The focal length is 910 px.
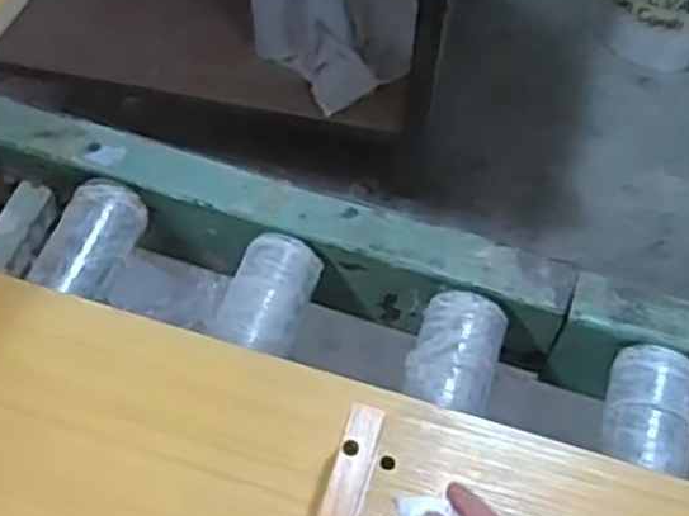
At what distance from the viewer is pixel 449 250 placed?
2.329ft

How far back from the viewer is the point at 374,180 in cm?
163.8

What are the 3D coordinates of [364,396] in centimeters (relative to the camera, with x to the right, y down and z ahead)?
(1.3, 9.1, 59.7)

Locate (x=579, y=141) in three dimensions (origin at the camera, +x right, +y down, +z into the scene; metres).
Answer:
(0.445, -0.222, 1.769)

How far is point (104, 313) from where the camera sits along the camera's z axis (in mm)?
618

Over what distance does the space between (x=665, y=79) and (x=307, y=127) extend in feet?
2.301

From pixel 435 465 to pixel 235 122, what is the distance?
1.157m

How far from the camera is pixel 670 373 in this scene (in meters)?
0.657

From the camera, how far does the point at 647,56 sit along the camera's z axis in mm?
1748

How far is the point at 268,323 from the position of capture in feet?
2.205

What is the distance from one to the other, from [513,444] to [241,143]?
3.759 feet

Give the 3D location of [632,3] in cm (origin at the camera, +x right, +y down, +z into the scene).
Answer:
(53.0, -47.1, 173.1)

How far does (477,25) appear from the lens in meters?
1.834

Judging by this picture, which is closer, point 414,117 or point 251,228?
point 251,228

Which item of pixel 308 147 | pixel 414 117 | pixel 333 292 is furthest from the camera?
pixel 308 147

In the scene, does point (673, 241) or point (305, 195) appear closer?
point (305, 195)

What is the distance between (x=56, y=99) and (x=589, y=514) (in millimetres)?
1451

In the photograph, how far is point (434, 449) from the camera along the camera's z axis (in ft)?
1.902

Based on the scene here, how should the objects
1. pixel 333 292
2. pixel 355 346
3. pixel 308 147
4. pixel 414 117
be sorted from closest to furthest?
pixel 355 346 → pixel 333 292 → pixel 414 117 → pixel 308 147

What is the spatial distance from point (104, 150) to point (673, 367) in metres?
0.473

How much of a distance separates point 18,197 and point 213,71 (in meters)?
0.816

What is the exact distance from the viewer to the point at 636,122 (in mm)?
1774

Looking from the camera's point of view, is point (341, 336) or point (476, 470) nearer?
point (476, 470)
